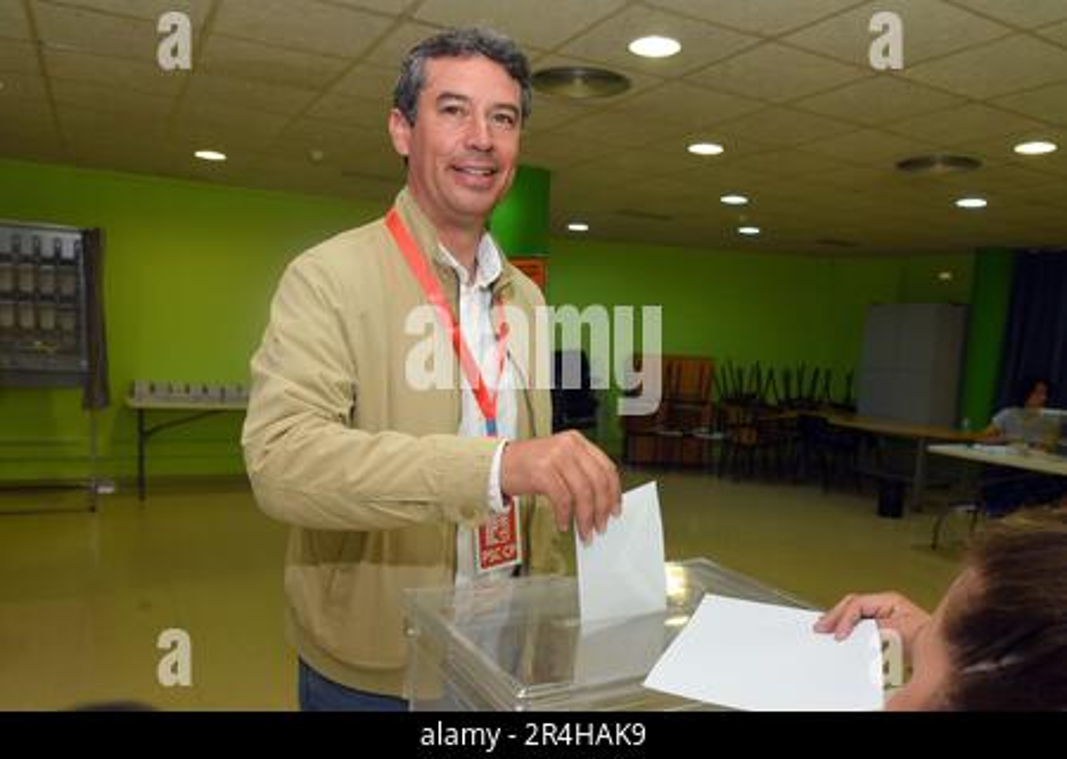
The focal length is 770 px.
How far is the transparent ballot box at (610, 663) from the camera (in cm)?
73.0
